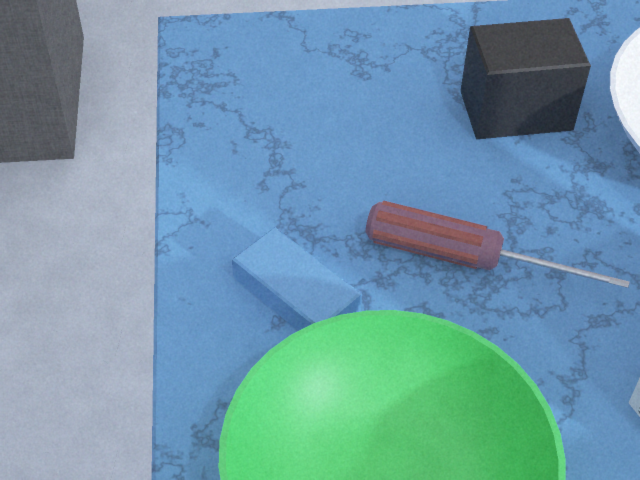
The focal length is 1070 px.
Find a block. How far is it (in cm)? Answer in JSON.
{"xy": [293, 281], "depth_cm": 53.6}
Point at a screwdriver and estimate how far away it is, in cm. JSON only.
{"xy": [451, 240], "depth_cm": 55.2}
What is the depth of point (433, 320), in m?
0.492
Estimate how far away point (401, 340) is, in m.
0.499
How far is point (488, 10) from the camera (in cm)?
70.2
